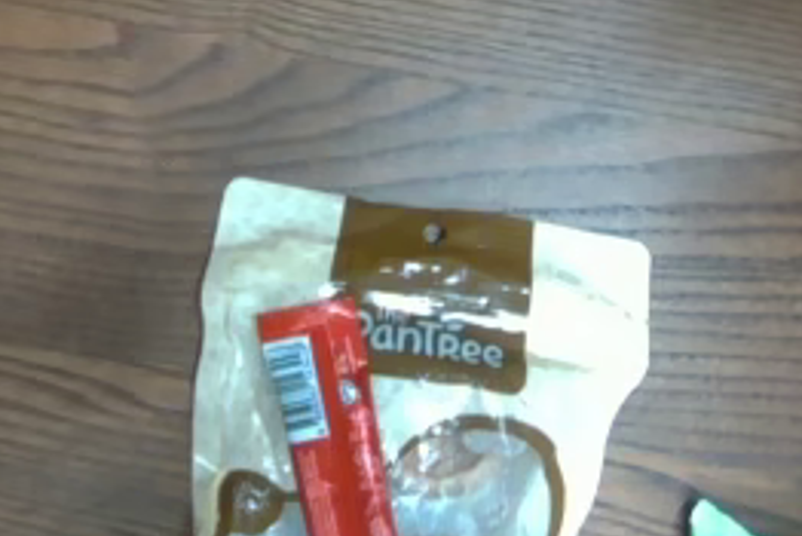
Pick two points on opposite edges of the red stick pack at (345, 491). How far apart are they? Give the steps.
True size ≈ 2.7 cm
Endpoints: (300, 501), (384, 483)
Size in the image = √((384 − 300)² + (501 − 483)²) = 86 px
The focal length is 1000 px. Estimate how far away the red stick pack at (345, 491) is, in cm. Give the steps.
Depth = focal length × true size ÷ size in the image = 1000 × 2.7 ÷ 86 = 31.4 cm
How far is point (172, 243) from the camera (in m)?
0.361
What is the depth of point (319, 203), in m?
0.363
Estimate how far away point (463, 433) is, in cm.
32.6
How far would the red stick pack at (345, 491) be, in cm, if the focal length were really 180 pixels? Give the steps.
Depth = focal length × true size ÷ size in the image = 180 × 2.7 ÷ 86 = 5.7 cm
